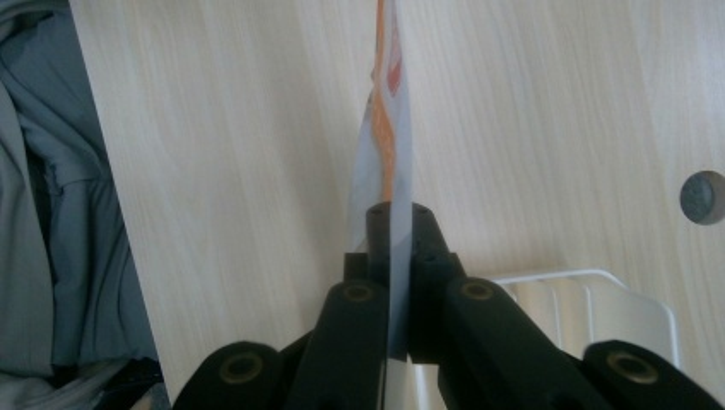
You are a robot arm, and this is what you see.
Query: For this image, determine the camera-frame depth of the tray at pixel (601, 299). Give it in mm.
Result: Roughly 285 mm.
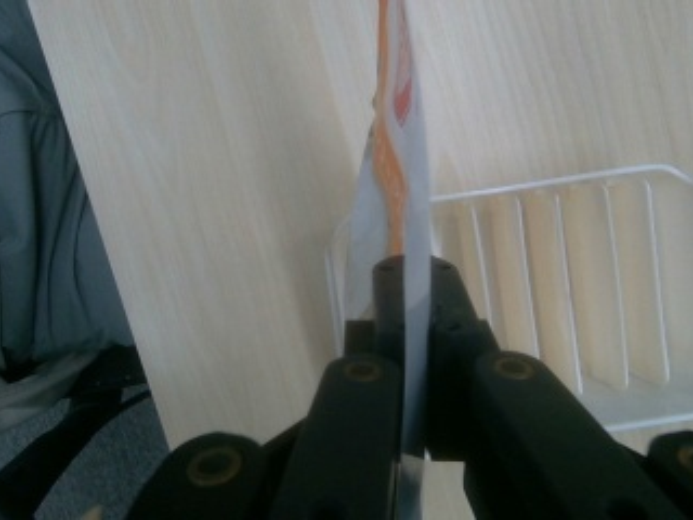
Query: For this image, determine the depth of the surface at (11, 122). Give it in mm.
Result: Roughly 365 mm.
